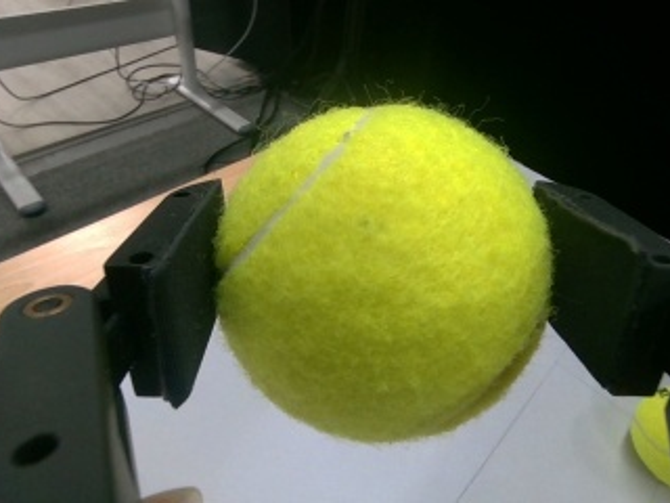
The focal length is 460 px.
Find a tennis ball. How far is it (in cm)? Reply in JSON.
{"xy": [382, 246], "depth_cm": 7.9}
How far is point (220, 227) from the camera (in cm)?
10.0
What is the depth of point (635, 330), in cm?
8.1
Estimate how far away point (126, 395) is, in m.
0.30
